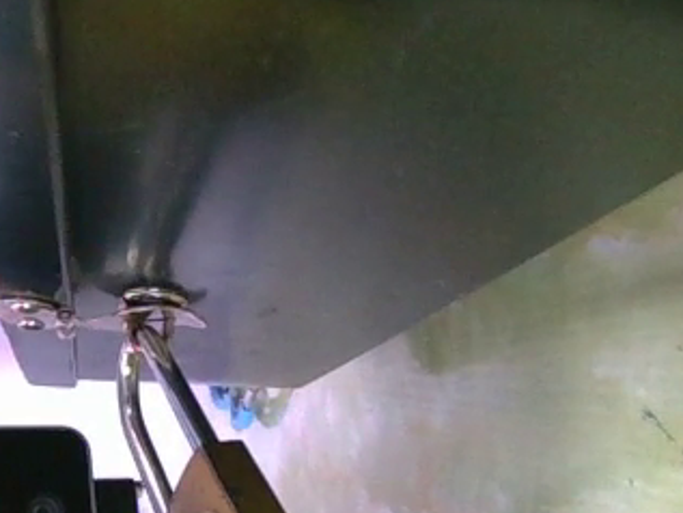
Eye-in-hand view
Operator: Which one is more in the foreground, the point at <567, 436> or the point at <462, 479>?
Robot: The point at <567, 436>.
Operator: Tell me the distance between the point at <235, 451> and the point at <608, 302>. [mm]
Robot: 74 mm.
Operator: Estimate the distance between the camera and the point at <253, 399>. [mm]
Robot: 442 mm.
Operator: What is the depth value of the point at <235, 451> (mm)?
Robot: 123 mm.
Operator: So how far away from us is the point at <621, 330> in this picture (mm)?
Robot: 149 mm.
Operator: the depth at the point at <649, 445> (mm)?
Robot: 144 mm.
